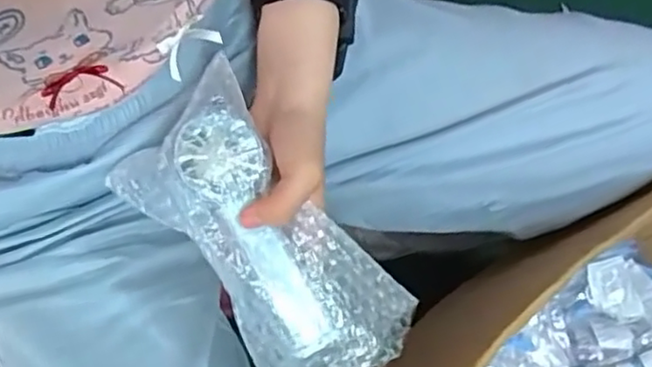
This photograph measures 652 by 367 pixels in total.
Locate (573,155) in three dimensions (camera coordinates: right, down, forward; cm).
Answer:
(18.5, -1.9, 52.2)

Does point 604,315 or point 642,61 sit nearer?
point 642,61

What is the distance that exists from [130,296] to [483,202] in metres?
0.30

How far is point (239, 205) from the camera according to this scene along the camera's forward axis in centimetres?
37.6

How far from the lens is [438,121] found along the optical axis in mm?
551

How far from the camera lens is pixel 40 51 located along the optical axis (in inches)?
11.07

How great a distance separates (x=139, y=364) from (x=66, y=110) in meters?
0.16

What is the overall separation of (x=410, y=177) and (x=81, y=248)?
27.1 cm

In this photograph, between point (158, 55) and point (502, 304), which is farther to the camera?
point (502, 304)

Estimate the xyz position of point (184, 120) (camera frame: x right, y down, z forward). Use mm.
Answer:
(-82, -36, 377)

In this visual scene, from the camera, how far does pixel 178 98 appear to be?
43.9 centimetres

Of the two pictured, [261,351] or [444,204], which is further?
[444,204]

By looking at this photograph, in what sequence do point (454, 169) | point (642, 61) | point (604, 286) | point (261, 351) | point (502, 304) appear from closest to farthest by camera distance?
point (261, 351), point (502, 304), point (642, 61), point (454, 169), point (604, 286)

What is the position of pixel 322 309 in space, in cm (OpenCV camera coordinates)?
(-0.3, 7.2, 37.2)

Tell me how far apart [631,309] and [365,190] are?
33.8 cm

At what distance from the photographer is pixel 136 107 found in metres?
0.43

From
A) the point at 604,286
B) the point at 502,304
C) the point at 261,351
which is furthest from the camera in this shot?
the point at 604,286

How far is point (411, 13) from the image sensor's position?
53.0 cm

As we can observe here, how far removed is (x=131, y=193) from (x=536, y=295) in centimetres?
26.7

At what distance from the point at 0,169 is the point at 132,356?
0.16 meters

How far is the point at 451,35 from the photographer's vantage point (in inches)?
20.98

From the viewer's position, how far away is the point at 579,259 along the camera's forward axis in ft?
1.47

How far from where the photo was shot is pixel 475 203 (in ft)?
1.84
